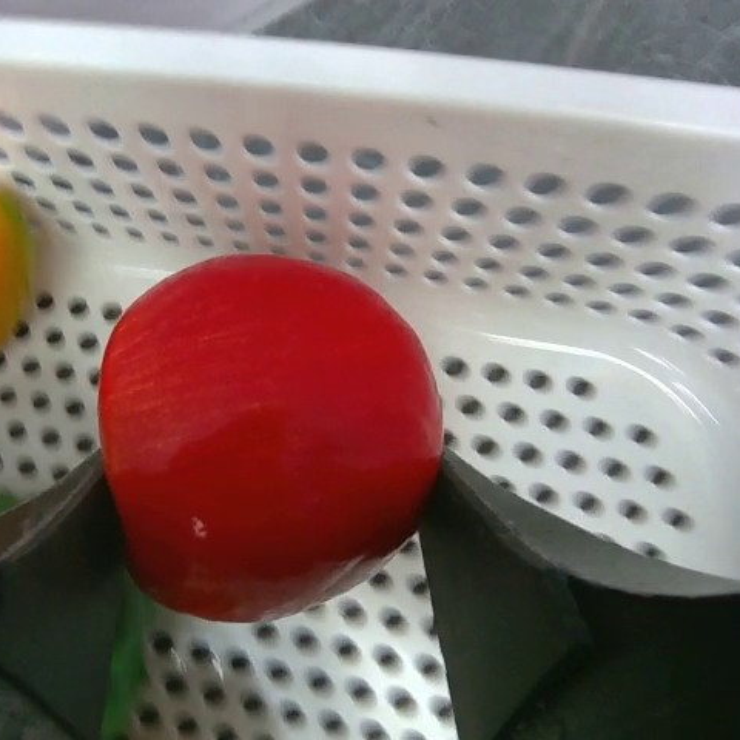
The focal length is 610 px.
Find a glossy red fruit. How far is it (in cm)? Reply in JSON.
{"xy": [273, 417], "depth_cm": 10.2}
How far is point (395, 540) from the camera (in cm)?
11.6
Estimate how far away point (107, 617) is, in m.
0.097
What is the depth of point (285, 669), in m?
0.176
